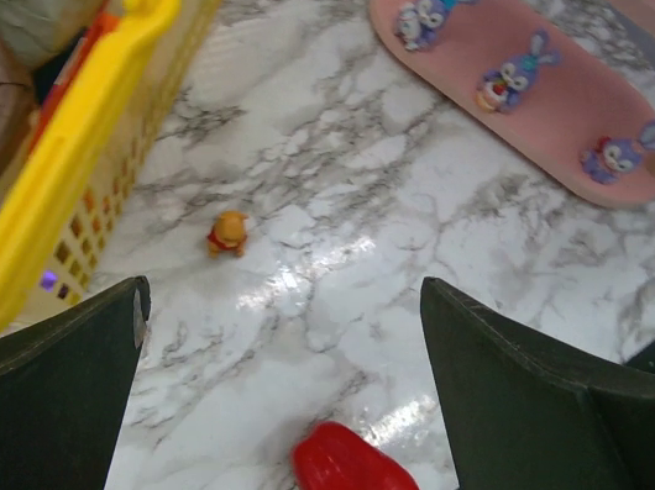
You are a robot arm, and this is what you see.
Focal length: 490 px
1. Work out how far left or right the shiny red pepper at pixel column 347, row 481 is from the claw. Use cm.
3.6 centimetres to the right
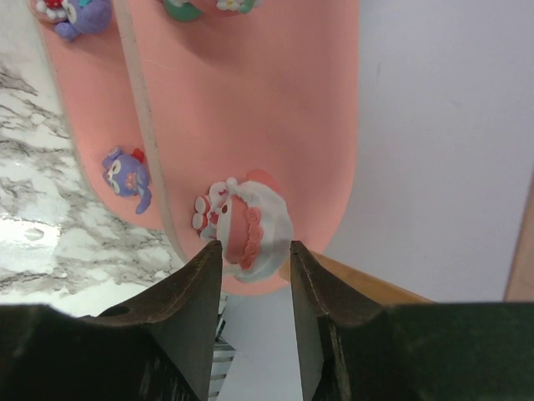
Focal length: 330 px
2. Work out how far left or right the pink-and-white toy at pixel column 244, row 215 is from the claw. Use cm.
0.6 centimetres to the left
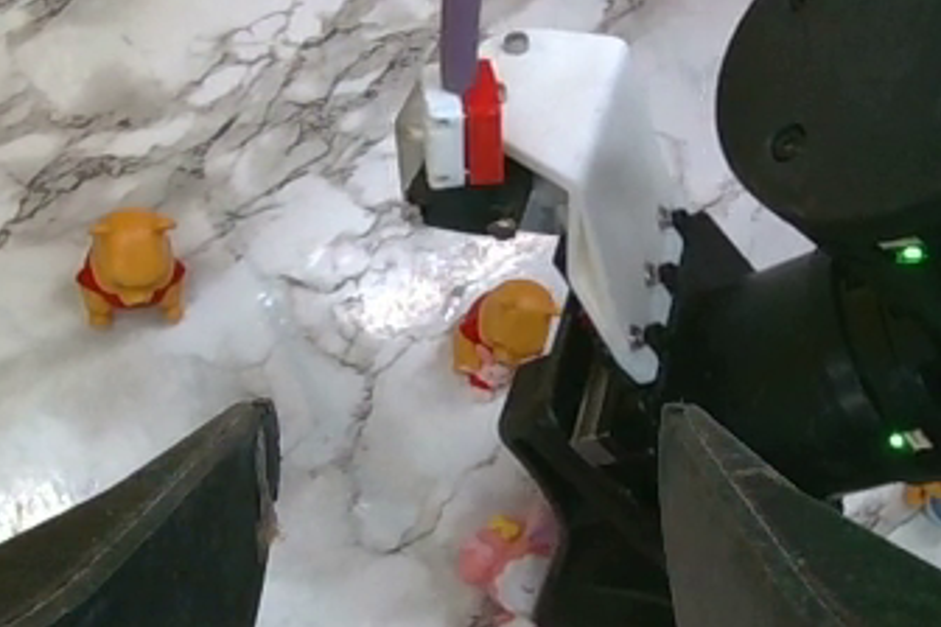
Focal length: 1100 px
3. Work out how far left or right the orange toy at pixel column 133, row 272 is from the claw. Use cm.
10.3 centimetres to the left
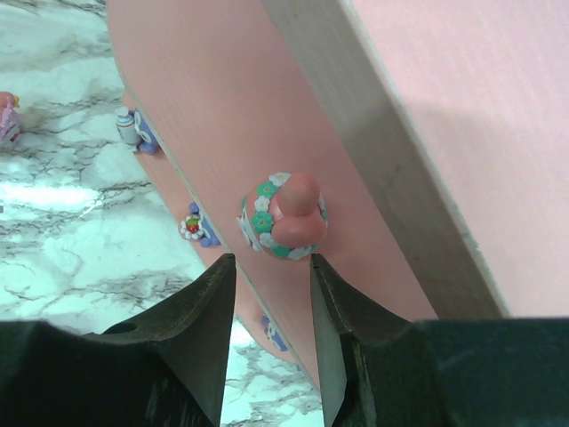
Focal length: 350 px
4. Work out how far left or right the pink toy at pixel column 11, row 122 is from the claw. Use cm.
23.1 centimetres to the left
